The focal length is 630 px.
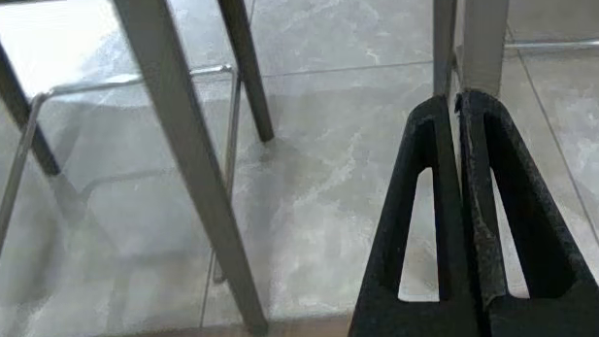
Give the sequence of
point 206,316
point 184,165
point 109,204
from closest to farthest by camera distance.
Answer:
point 184,165 → point 206,316 → point 109,204

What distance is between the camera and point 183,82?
60.5 cm

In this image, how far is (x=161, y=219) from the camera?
104.9cm

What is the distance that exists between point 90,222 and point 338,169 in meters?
0.402

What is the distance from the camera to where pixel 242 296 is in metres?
0.807

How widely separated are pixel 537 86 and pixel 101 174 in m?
0.812

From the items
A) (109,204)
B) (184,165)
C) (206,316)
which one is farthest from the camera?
(109,204)

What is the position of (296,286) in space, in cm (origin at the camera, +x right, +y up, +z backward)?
(0.0, -16.8, -91.4)

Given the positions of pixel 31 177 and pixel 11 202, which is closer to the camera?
pixel 11 202

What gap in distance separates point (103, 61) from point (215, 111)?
1.122ft

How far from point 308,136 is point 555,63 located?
20.76 inches

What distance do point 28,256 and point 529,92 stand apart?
89.6 centimetres

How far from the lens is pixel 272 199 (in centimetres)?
104.3

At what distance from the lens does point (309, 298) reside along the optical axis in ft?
2.935

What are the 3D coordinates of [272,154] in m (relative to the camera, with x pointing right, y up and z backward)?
(-0.043, 0.026, -1.119)

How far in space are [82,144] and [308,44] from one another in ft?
1.590

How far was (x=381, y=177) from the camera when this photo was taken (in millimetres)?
1048

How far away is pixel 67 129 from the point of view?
1.252m

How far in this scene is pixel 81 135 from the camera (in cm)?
123.1

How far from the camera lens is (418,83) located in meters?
1.205

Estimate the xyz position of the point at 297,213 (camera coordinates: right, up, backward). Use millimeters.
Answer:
(1, -70, -1013)

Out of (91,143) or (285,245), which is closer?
(285,245)
